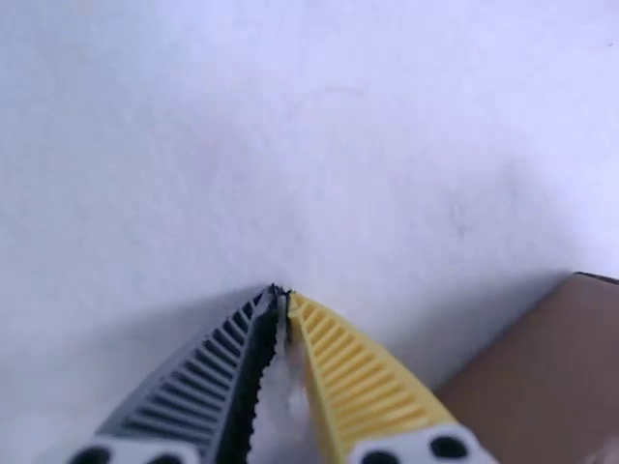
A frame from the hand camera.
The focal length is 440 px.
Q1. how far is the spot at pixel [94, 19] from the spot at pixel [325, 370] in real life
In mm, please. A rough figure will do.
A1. around 116 mm

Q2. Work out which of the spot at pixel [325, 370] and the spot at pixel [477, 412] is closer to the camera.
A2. the spot at pixel [325, 370]

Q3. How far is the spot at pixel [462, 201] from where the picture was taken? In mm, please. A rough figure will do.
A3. around 147 mm

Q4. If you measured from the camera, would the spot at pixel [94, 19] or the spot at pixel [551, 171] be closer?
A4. the spot at pixel [94, 19]

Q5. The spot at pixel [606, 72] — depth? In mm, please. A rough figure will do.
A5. around 148 mm

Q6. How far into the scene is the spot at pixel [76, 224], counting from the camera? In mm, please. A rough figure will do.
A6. around 133 mm

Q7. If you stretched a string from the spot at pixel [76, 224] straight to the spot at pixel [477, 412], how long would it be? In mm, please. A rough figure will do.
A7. around 137 mm

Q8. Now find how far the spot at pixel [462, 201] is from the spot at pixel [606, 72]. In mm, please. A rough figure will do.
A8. around 66 mm

